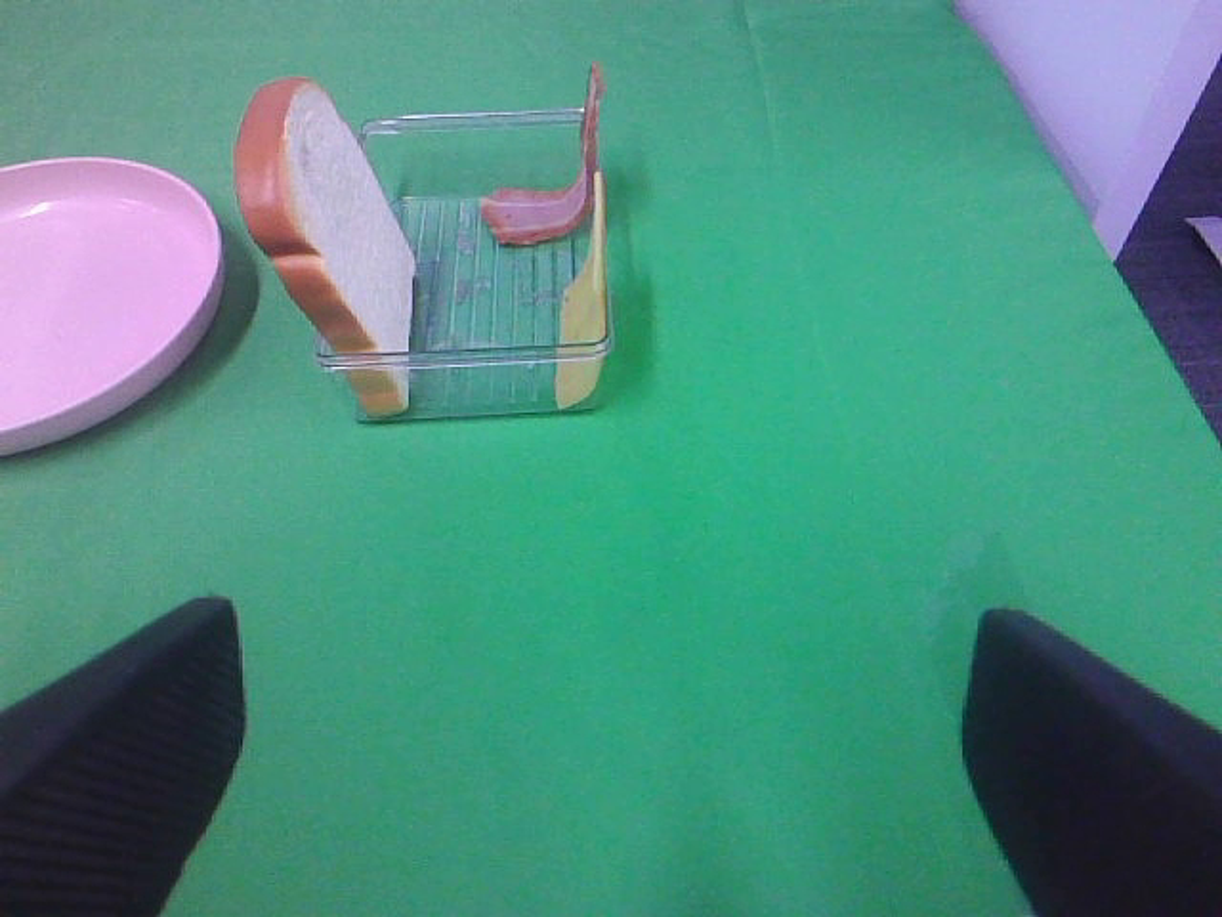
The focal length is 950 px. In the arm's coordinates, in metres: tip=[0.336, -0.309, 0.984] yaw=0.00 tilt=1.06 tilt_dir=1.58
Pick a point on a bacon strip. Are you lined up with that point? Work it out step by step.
Bacon strip: pixel (520, 214)
Going straight down, the gripper lands: below the image
Gap right in the image ≈ -0.048 m
Gap up in the image ≈ 0.384 m
Image right, in the arm's axes = (cos(yaw), sin(yaw)) = (cos(0.00), sin(0.00)) = (1.000, 0.000)
Image up, in the arm's axes = (-sin(yaw), cos(yaw)) = (0.000, 1.000)
Move = gap right × image right + gap up × image up = -0.048 × (1.000, 0.000) + 0.384 × (0.000, 1.000) = (-0.048, 0.384) m
Goal = tip + move = (0.336, -0.309) + (-0.048, 0.384) = (0.288, 0.075) m
Length of the move = √((-0.048)² + 0.384²) = 0.387 m
Lined up (within 0.02 m)? 0.387 ≥ 0.02, so no
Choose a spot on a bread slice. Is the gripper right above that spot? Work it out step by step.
Bread slice: pixel (316, 211)
Going straight down, the gripper lands: below the image
Gap right in the image ≈ -0.118 m
Gap up in the image ≈ 0.265 m
Image right, in the arm's axes = (cos(yaw), sin(yaw)) = (cos(0.00), sin(0.00)) = (1.000, 0.000)
Image up, in the arm's axes = (-sin(yaw), cos(yaw)) = (0.000, 1.000)
Move = gap right × image right + gap up × image up = -0.118 × (1.000, 0.000) + 0.265 × (0.000, 1.000) = (-0.118, 0.265) m
Goal = tip + move = (0.336, -0.309) + (-0.118, 0.265) = (0.218, -0.044) m
Length of the move = √((-0.118)² + 0.265²) = 0.290 m
Lined up (within 0.02 m)? 0.290 ≥ 0.02, so no
